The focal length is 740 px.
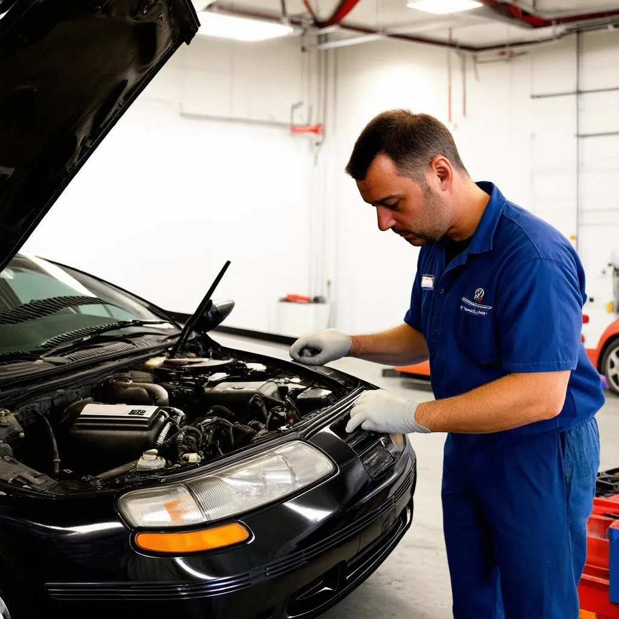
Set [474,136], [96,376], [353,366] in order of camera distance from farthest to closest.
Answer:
1. [474,136]
2. [353,366]
3. [96,376]

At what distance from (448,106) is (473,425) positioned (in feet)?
22.7

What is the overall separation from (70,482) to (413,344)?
1.08 meters

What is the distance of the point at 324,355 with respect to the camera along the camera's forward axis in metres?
2.42

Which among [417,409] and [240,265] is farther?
[240,265]

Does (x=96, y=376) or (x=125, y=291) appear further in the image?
(x=125, y=291)

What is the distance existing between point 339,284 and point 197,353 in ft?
19.7

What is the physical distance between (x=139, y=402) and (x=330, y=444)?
719 mm

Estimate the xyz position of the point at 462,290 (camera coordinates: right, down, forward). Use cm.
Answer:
(38, -5, 183)

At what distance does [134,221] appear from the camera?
289 inches

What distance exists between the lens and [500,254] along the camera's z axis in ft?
5.73

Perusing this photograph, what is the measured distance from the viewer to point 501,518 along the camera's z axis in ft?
5.78

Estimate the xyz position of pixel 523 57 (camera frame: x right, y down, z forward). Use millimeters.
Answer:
(2168, -2554, 7461)

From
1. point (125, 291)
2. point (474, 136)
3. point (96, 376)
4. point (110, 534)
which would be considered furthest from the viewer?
point (474, 136)

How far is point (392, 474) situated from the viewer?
2170mm

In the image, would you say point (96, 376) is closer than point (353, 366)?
Yes

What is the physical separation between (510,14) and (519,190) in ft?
6.08

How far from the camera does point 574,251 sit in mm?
1800

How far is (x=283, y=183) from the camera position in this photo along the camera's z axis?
8.53 metres

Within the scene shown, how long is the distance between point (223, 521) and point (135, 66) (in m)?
1.14

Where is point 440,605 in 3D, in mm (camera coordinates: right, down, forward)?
(451, 1019, 2533)

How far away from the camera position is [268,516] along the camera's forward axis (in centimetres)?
174

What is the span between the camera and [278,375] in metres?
2.80
